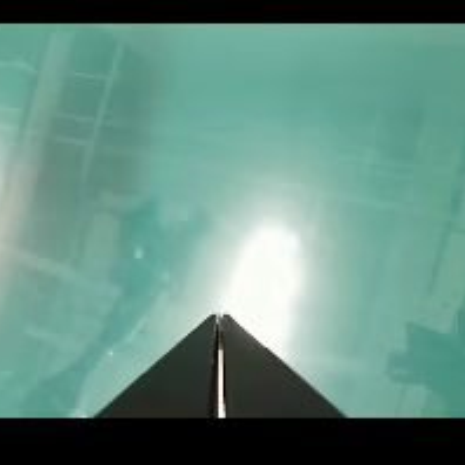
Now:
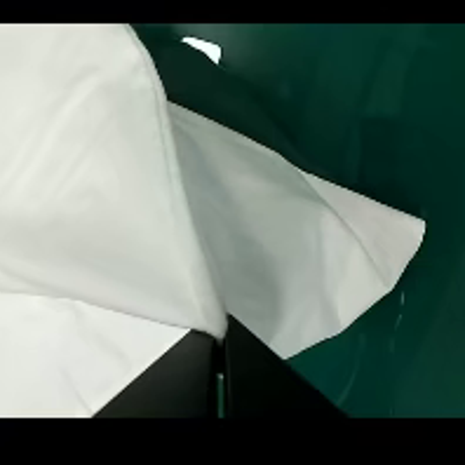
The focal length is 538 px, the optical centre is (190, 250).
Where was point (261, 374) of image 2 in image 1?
on the gripper
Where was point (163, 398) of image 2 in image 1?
on the gripper
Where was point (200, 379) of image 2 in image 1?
on the gripper
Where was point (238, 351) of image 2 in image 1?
on the gripper
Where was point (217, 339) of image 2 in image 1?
on the gripper
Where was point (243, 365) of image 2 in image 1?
on the gripper
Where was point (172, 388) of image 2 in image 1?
on the gripper
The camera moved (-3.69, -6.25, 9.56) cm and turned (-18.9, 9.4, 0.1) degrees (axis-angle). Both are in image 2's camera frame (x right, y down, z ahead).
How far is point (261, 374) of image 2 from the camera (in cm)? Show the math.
Same point in image 1: it moves with the camera, so can't triangulate
Depth: about 12.1 cm
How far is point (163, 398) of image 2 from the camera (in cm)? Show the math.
Same point in image 1: it moves with the camera, so can't triangulate
Depth: about 11.1 cm
